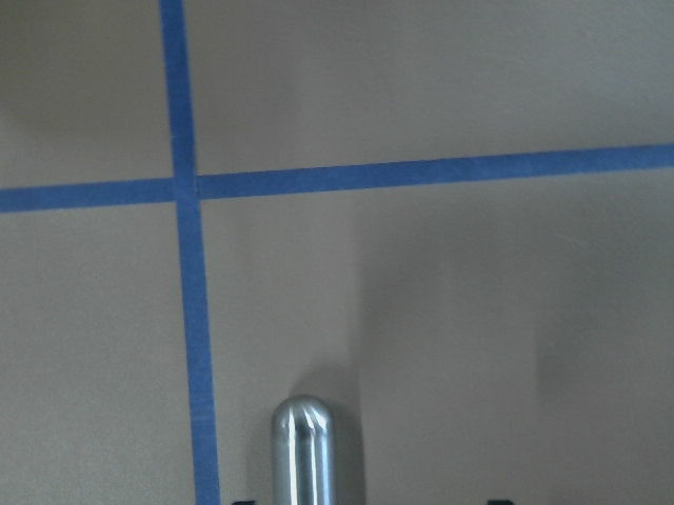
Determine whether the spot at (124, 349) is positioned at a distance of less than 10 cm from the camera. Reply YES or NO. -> NO
